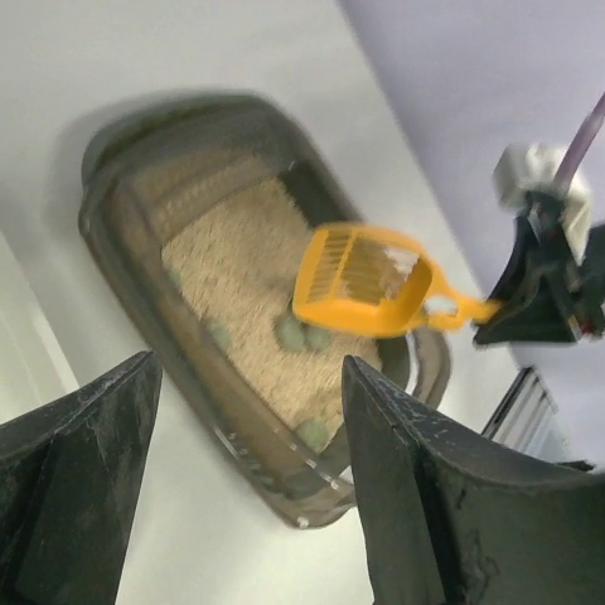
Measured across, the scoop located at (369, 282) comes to 9.0 centimeters.
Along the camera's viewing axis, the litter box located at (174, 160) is 38.6 centimeters out.
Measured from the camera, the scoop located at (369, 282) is 42.7 centimeters away.
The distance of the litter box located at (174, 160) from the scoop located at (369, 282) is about 19.1 centimeters.
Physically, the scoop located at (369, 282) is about 16.8 centimeters in length.
